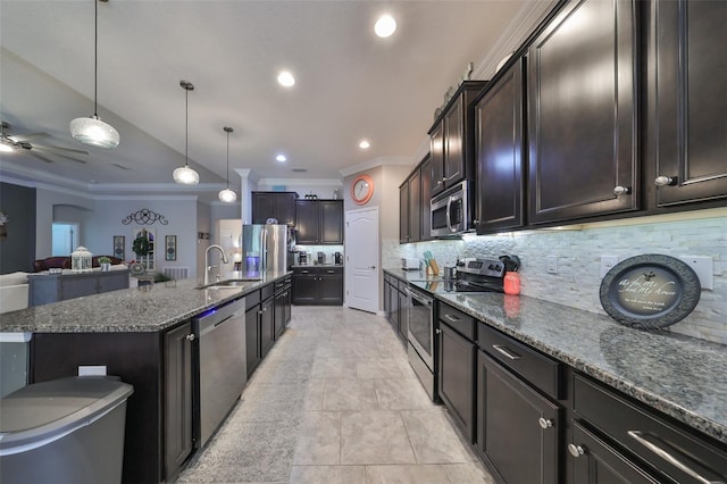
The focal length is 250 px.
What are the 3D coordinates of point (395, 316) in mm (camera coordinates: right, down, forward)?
(464, 1066, 3633)

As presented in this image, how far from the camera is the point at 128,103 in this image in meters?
2.98

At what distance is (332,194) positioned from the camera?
20.7ft

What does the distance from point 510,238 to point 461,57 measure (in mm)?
1644

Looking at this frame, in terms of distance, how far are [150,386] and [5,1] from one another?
277 centimetres

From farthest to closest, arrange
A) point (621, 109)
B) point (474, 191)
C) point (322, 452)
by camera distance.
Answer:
point (474, 191)
point (322, 452)
point (621, 109)

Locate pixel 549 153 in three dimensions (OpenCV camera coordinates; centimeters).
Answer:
(92, -44, 126)

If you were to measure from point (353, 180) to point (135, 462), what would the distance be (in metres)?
4.89

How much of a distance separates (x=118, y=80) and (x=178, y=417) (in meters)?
3.20

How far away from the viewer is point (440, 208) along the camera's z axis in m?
2.53

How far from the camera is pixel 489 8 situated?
1.79 meters

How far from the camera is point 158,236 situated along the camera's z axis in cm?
808

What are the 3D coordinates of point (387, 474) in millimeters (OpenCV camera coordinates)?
(138, 1313, 1433)

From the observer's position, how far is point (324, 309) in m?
5.24

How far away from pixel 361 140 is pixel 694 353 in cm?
394

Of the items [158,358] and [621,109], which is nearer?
[621,109]

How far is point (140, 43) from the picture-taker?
2100 millimetres

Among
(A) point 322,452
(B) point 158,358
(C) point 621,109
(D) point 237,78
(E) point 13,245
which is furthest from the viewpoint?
(E) point 13,245

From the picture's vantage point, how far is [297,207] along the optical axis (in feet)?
19.5

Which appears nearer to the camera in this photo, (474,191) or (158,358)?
(158,358)

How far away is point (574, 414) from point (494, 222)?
1.13 meters

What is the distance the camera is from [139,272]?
19.8ft

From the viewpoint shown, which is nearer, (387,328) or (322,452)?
(322,452)
